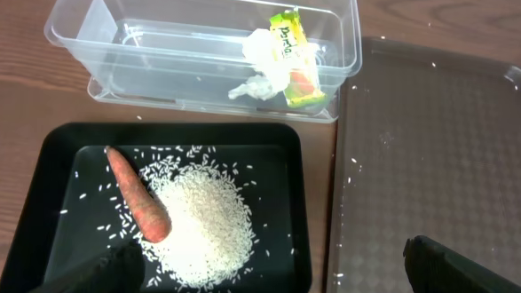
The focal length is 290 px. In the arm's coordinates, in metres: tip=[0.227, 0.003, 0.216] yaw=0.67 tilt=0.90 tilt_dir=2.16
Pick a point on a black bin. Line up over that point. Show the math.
Black bin: pixel (288, 168)
Where the gripper would land: (248, 276)
Offset right in the image ≈ 0.044 m
Offset up in the image ≈ 0.121 m
Image right, in the arm's axes = (cos(yaw), sin(yaw)) = (cos(0.67), sin(0.67)) = (0.784, 0.621)
Image up, in the arm's axes = (-sin(yaw), cos(yaw)) = (-0.621, 0.784)
Move = offset right × image right + offset up × image up = 0.044 × (0.784, 0.621) + 0.121 × (-0.621, 0.784) = (-0.041, 0.122) m
Goal = tip + move = (0.227, 0.003) + (-0.041, 0.122) = (0.186, 0.125) m
Distance to move = √((-0.041)² + 0.122²) = 0.129 m
Already lined up (within 0.02 m)? 0.129 ≥ 0.02, so no
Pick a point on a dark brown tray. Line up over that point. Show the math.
Dark brown tray: pixel (439, 141)
Where the gripper would land: (248, 276)
Offset right in the image ≈ 0.249 m
Offset up in the image ≈ 0.168 m
Image right, in the arm's axes = (cos(yaw), sin(yaw)) = (cos(0.67), sin(0.67)) = (0.784, 0.621)
Image up, in the arm's axes = (-sin(yaw), cos(yaw)) = (-0.621, 0.784)
Move = offset right × image right + offset up × image up = 0.249 × (0.784, 0.621) + 0.168 × (-0.621, 0.784) = (0.091, 0.286) m
Goal = tip + move = (0.227, 0.003) + (0.091, 0.286) = (0.318, 0.289) m
Distance to move = √(0.091² + 0.286²) = 0.300 m
Already lined up (within 0.02 m)? 0.300 ≥ 0.02, so no
